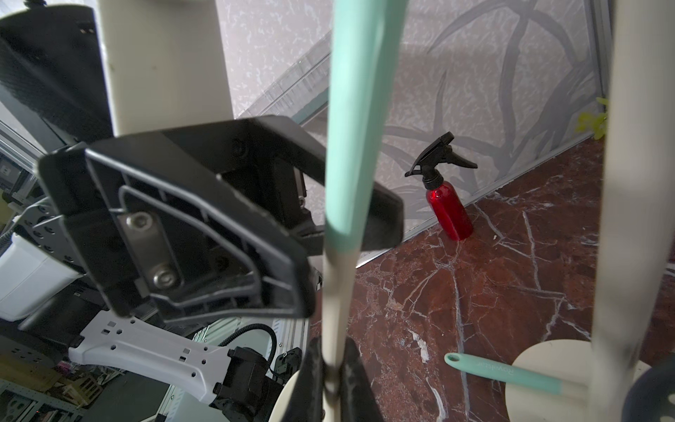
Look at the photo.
Determine whether the loose mint-handled utensil at x=503, y=373 or the red spray bottle at x=449, y=210 is closer to the camera. -> the loose mint-handled utensil
Determine whether point x=514, y=304 is positioned farther from the camera than point x=422, y=331. -> no
Distance of point x=433, y=163 from camera < 30 inches? -> yes
From where the camera sits, does point x=573, y=116 lie nearer than point x=404, y=345? -> no
